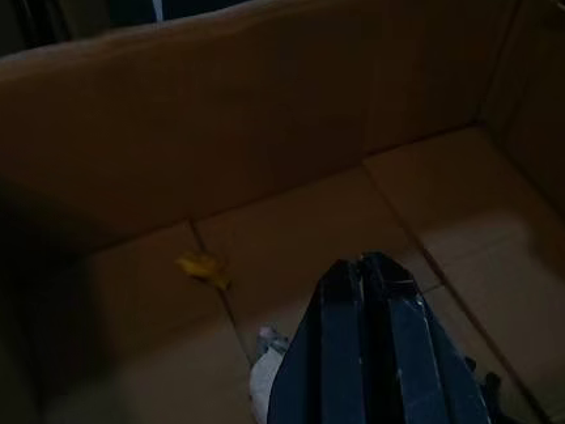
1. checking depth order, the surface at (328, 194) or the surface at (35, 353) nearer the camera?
the surface at (35, 353)
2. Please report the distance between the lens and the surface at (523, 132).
18 inches
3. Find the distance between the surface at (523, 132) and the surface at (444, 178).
3 inches
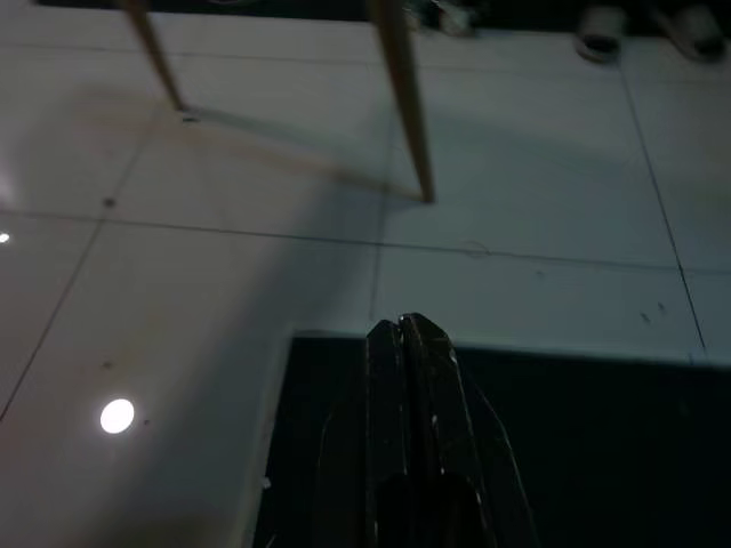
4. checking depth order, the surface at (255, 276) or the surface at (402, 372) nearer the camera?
the surface at (402, 372)
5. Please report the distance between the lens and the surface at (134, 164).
41 inches
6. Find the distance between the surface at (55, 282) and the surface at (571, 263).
38 inches
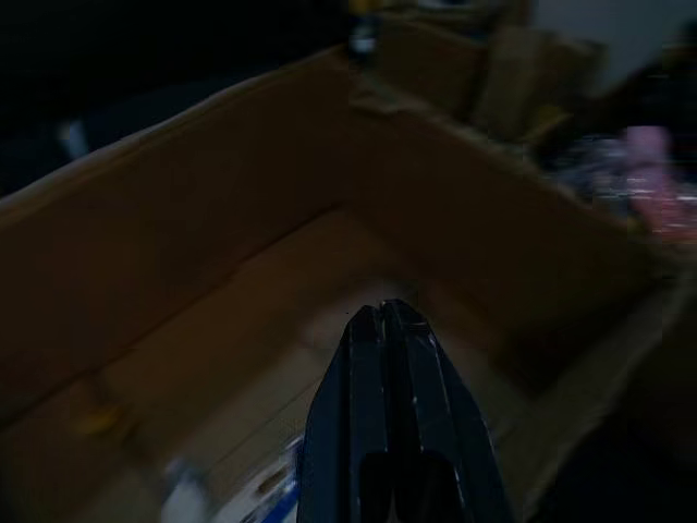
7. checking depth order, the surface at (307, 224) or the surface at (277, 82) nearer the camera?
the surface at (277, 82)
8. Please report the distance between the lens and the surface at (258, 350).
15 inches
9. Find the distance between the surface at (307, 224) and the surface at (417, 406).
16 inches
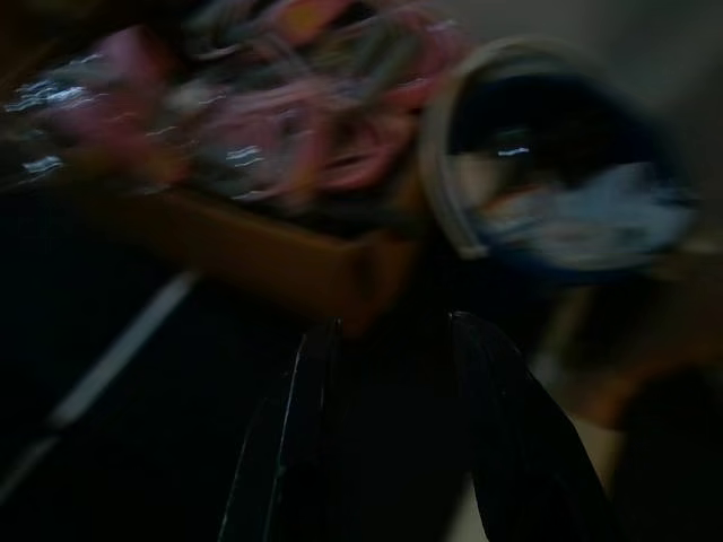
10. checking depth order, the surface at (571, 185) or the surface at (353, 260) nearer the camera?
the surface at (353, 260)
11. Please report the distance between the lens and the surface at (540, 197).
24 inches
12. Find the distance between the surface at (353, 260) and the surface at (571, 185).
12 inches
